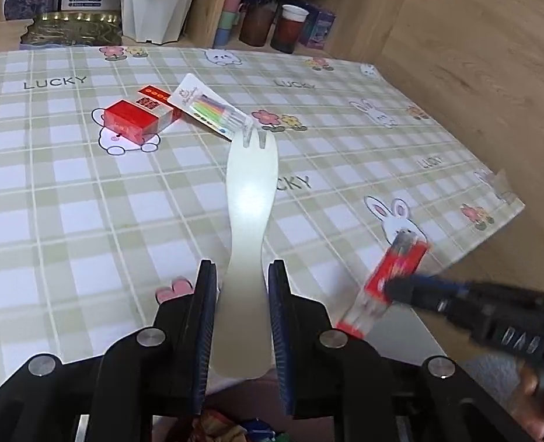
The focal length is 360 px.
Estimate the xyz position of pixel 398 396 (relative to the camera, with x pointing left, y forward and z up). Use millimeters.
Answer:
(-28, 69, -39)

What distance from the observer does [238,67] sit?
1.970ft

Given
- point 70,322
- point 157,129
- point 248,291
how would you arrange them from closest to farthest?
1. point 248,291
2. point 70,322
3. point 157,129

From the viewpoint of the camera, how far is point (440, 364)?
73 millimetres

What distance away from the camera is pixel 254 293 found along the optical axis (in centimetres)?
12.6

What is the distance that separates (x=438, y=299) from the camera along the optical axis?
0.194 meters

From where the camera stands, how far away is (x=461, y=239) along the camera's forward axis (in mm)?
454

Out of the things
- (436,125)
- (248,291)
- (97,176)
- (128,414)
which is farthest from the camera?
(436,125)

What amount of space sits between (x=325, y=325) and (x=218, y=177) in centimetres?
30.1

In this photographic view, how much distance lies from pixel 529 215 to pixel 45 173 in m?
0.912

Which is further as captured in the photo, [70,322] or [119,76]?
[119,76]

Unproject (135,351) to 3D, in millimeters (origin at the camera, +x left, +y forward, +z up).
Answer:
(31, 75, -31)

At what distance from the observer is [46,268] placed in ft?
0.772

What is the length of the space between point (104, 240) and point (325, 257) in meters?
0.204

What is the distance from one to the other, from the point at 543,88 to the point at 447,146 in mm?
285

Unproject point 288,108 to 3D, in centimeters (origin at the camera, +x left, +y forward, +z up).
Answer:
(-2.7, 54.2, 17.4)

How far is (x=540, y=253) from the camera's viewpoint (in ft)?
2.209

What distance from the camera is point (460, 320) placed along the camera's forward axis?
7.07 inches

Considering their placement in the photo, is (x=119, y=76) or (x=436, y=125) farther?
(x=436, y=125)

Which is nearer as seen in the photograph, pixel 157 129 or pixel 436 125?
pixel 157 129

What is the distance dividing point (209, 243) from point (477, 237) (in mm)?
394

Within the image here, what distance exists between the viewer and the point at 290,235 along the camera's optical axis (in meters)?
0.352

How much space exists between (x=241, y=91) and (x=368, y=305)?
418 millimetres
